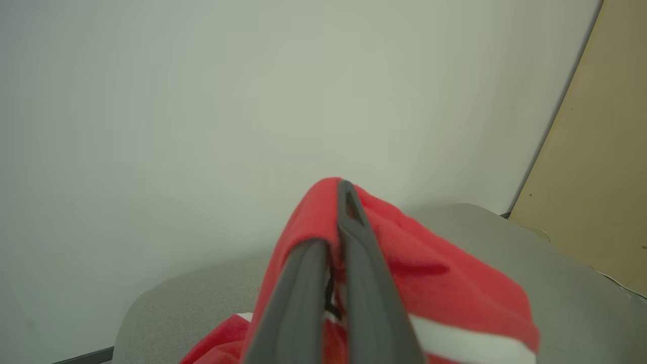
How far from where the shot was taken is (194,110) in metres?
0.43

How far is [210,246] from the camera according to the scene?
1.748 feet

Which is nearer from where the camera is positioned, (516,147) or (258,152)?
(258,152)

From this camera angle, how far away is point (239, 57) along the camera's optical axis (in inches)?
16.08

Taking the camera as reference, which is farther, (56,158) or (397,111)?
(397,111)

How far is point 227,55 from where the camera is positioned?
399mm

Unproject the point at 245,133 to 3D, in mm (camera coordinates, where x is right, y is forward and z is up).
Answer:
(-155, 483, 92)

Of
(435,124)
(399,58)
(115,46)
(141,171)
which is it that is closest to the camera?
(115,46)

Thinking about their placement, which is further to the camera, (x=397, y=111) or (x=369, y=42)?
(x=397, y=111)

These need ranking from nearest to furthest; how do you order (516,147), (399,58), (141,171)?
(141,171)
(399,58)
(516,147)

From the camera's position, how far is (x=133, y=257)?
1.565 feet

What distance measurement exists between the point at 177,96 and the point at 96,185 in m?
0.21

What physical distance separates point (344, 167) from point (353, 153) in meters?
0.04

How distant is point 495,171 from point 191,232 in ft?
3.09

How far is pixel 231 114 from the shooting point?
0.45 metres

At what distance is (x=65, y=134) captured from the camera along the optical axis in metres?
0.37

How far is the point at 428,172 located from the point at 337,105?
35.6cm

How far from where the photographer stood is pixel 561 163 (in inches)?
35.40

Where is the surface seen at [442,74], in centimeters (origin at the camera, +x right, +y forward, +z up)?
(27.2, 57.8, 24.9)

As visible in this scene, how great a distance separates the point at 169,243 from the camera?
0.50 metres

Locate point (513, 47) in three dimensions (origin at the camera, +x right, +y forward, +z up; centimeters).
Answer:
(48.8, 63.2, 34.8)

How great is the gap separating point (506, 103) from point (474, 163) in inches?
7.54

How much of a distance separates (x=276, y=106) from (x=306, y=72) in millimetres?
84
